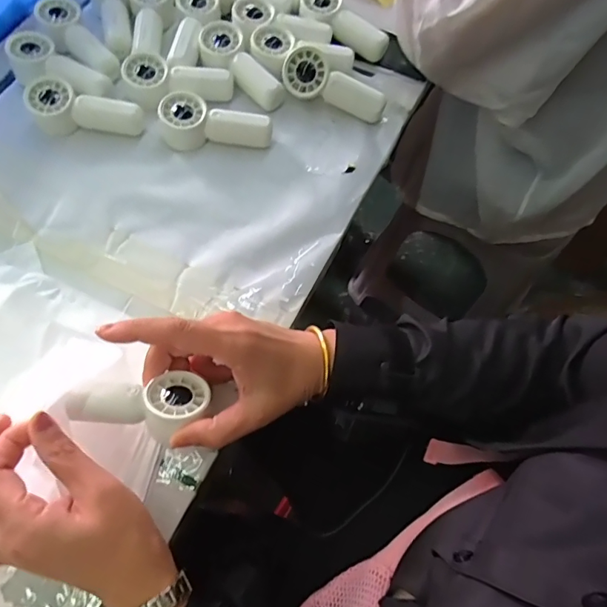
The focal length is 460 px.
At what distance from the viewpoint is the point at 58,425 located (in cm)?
28.6

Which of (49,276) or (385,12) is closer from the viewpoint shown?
(49,276)

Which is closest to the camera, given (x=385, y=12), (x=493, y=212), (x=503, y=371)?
(x=503, y=371)

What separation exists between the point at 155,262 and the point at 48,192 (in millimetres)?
130

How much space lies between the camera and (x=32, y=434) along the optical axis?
0.273 meters

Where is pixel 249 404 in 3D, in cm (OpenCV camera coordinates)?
(-3.9, 7.2, 32.0)

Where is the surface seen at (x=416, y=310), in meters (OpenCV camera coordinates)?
(0.258, 0.017, 1.085)

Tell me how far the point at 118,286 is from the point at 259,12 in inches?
13.55

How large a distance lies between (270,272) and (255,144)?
0.468 ft

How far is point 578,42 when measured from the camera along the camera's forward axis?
1.547 ft

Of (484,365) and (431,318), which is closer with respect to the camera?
(484,365)

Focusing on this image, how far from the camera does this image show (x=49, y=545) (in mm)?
240

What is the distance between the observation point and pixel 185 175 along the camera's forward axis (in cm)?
45.8

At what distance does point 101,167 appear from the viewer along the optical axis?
44.8 centimetres

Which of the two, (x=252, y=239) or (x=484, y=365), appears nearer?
(x=484, y=365)

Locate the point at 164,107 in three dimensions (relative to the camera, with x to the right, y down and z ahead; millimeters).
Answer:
(-138, -192, 454)

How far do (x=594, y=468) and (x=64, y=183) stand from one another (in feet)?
1.541

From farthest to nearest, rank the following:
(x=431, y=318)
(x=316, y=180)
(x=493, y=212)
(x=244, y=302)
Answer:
(x=431, y=318)
(x=493, y=212)
(x=316, y=180)
(x=244, y=302)

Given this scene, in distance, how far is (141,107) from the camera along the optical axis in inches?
18.45

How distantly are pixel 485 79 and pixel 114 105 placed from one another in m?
0.391

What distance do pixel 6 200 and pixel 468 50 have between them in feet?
1.575

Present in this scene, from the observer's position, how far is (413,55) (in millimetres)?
536

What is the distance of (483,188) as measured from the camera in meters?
0.653
